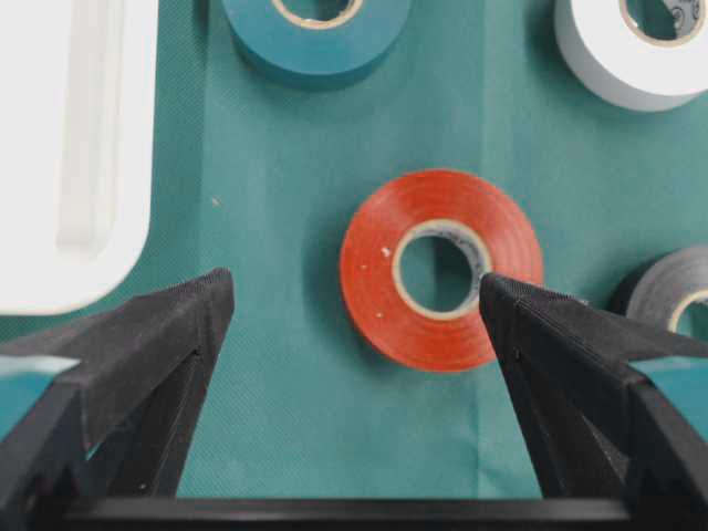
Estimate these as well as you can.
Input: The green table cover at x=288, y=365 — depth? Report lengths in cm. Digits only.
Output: 26.4
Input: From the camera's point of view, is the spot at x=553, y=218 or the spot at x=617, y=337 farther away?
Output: spot at x=553, y=218
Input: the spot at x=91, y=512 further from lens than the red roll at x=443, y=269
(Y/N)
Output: N
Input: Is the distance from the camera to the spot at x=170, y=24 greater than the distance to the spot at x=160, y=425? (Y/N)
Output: Y
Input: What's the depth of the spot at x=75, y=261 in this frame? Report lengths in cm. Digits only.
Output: 25.4
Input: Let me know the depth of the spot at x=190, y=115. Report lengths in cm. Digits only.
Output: 27.4
